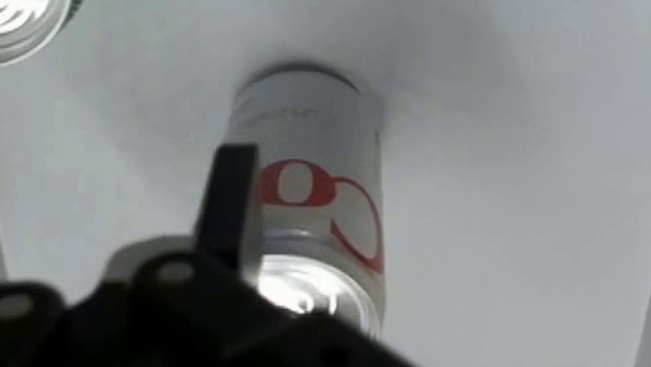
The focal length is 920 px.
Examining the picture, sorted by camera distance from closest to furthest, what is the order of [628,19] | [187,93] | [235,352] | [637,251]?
[235,352] → [628,19] → [187,93] → [637,251]

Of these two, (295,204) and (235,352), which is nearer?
(235,352)

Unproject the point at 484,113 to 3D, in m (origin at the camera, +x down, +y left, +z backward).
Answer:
(-0.026, -0.058, -0.337)

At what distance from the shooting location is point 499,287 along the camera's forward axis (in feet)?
1.267

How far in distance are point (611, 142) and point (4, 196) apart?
0.770 ft

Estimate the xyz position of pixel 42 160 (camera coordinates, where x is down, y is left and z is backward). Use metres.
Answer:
(-0.010, 0.109, -0.357)

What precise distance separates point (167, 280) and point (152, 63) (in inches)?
9.01

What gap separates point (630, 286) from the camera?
0.382 metres

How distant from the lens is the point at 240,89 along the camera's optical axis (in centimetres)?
33.5

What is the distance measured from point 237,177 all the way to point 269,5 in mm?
183

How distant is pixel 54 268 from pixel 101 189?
0.157 ft

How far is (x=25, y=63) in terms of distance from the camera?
33.2 centimetres

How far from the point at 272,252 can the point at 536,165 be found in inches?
5.61

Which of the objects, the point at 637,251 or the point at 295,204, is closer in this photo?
the point at 295,204

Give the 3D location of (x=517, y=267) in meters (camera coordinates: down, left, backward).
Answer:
(0.033, -0.078, -0.379)

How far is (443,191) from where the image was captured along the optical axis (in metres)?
0.359

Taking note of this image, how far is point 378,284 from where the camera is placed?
26.1cm

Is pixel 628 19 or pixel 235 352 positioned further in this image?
pixel 628 19

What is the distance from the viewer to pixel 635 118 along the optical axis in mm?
335

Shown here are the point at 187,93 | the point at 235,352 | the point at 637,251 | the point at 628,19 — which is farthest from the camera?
the point at 637,251

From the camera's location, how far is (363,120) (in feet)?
1.034

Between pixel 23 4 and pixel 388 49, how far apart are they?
15.0 cm

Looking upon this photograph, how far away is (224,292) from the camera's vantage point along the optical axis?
0.110 meters
